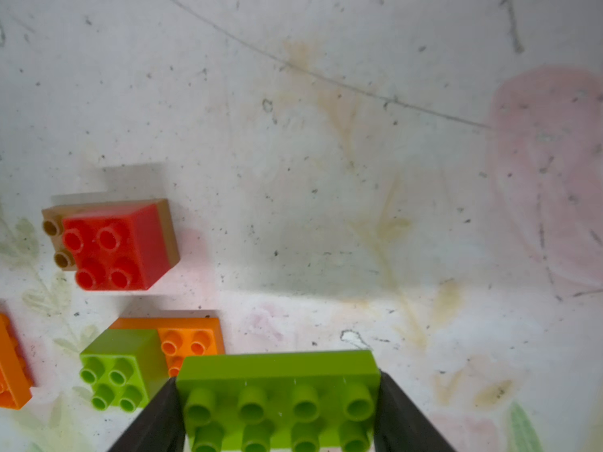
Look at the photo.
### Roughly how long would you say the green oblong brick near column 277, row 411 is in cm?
5.8 centimeters

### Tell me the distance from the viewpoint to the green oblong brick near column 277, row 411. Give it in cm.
8.6 centimeters

